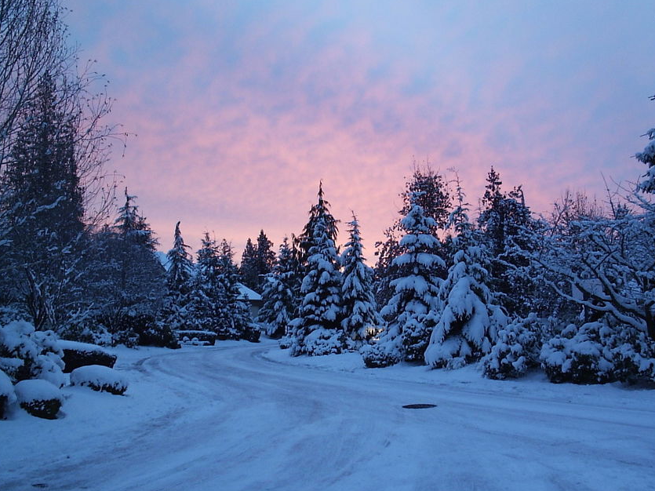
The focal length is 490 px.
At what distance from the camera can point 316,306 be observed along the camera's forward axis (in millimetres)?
32111

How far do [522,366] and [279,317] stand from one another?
44250 millimetres

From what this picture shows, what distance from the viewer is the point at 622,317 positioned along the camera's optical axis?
12.4 meters

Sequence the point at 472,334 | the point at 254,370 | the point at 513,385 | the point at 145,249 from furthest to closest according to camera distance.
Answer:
the point at 145,249, the point at 254,370, the point at 472,334, the point at 513,385

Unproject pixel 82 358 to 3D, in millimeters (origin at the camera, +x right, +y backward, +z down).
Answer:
(-6812, -13795, 3156)

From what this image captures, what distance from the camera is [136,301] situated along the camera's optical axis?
120ft

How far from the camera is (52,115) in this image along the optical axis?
9.82 metres

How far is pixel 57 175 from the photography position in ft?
35.3

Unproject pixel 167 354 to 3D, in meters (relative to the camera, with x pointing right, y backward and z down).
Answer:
(-10.16, -31.30, 6.95)

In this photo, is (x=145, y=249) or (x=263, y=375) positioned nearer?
(x=263, y=375)

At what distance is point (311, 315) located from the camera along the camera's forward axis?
31549 mm

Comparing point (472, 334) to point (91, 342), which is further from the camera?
point (91, 342)

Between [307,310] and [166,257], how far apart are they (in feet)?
104

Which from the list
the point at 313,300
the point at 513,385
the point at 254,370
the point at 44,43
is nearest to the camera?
the point at 44,43

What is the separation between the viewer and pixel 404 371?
18.9m

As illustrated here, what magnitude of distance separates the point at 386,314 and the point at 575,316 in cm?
910

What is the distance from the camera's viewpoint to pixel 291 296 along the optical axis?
2222 inches

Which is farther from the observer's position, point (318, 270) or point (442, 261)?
point (318, 270)

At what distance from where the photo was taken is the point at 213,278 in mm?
57178

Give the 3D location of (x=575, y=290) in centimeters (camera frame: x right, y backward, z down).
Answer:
(923, -1781, 168)

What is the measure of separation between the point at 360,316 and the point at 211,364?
10575 millimetres

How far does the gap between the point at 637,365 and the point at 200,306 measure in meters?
49.7

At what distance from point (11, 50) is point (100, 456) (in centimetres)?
700
